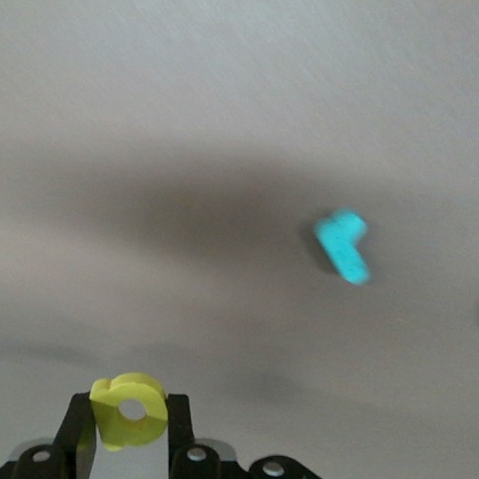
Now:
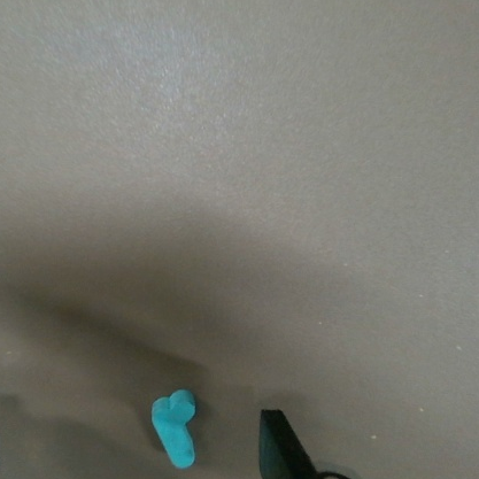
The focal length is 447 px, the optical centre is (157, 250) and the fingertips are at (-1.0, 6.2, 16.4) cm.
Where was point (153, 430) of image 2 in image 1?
[320, 249]
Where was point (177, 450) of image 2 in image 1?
[349, 266]
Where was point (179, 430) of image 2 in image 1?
[348, 247]
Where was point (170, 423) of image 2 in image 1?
[337, 240]
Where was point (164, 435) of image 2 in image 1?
[335, 252]
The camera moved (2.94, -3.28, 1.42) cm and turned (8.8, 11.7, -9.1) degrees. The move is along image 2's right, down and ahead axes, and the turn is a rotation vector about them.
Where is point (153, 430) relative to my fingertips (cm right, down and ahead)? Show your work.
Same point in image 1: (320, 249)
Lens distortion: small
Without the rotation = (320, 249) rotated by (-8.8, -11.7, 9.1) degrees = (217, 334)
Shift in y = 334 - 430 = -96 px
Pixels from centre = 334 - 250 = 84 px
Depth = (focal length * move down - pixels from centre * move ahead) / shift = (447 * (-3.28) - 84 * 1.42) / (-96) = (-1466.16 - 119.28) / (-96) = -1585.44 / (-96) = 16.5 cm
Right of the camera = (x - centre x) * depth / focal length = (153 - 157) * 16.5 / 447 = -0.1 cm
Down from the camera = (y - centre y) * depth / focal length = (430 - 250) * 16.5 / 447 = 6.6 cm
From the fingertips = (right, down, depth) - fingertips = (-0.1, 6.6, 16.5) - (-1.0, 6.2, 16.4) = (0.9, 0.4, 0.1) cm
Between the fingers? yes
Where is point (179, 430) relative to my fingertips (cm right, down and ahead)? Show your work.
Same point in image 1: (348, 247)
Lens distortion: small
Without the rotation = (348, 247) rotated by (-8.8, -11.7, 9.1) degrees = (243, 336)
Shift in y = 336 - 430 = -94 px
Pixels from centre = 336 - 250 = 86 px
Depth = (focal length * move down - pixels from centre * move ahead) / shift = (447 * (-3.28) - 86 * 1.42) / (-94) = (-1466.16 - 122.12) / (-94) = -1588.28 / (-94) = 16.9 cm
Right of the camera = (x - centre x) * depth / focal length = (179 - 157) * 16.9 / 447 = 0.8 cm
Down from the camera = (y - centre y) * depth / focal length = (430 - 250) * 16.9 / 447 = 6.8 cm
From the fingertips = (right, down, depth) - fingertips = (0.8, 6.8, 16.9) - (-1.0, 6.2, 16.4) = (1.8, 0.6, 0.5) cm
Between the fingers? yes
